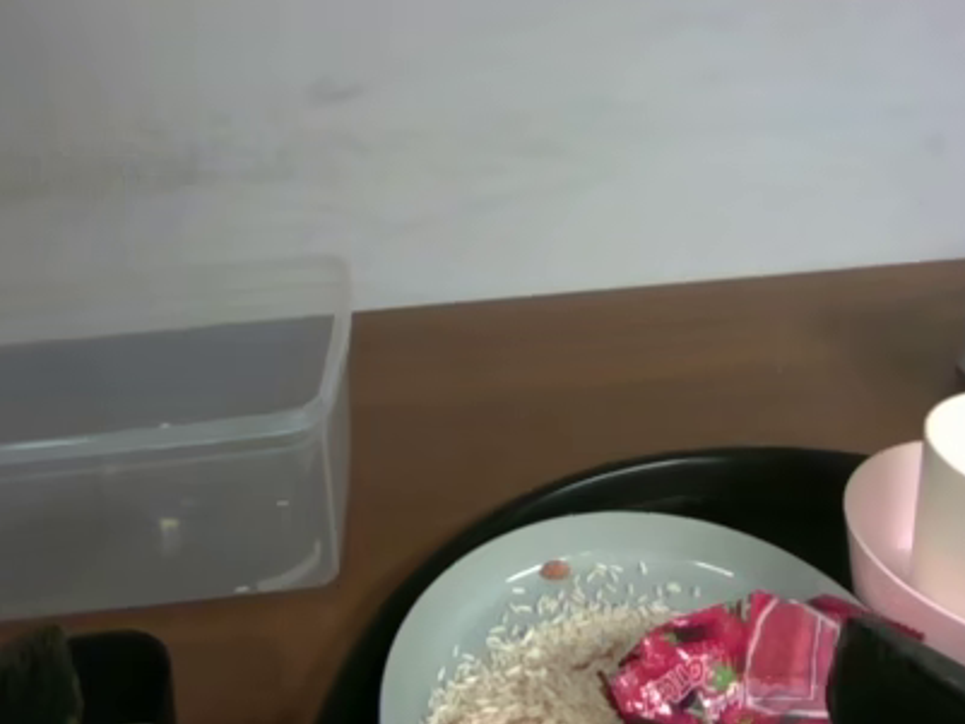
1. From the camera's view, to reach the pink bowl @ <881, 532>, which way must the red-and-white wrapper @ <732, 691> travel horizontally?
right
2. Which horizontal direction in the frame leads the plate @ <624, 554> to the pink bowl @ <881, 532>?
right
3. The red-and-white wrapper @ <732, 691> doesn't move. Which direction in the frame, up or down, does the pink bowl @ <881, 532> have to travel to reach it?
down
